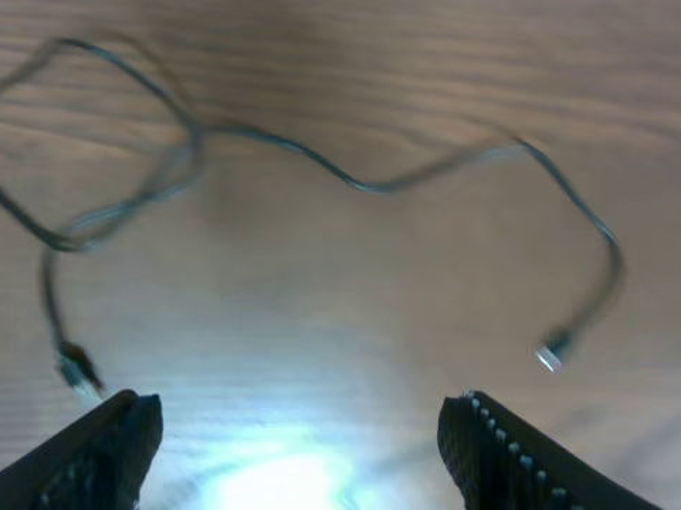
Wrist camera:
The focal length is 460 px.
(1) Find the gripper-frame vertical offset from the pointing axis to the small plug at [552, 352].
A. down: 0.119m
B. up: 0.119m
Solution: A
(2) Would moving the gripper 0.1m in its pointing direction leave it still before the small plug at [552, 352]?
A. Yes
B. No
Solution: A
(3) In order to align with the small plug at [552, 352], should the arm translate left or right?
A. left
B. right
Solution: B
